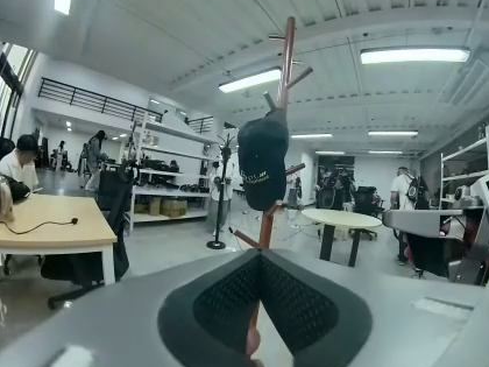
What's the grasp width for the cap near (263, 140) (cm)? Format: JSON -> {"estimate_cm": 10.8}
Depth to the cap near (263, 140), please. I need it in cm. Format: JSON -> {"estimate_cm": 39.2}
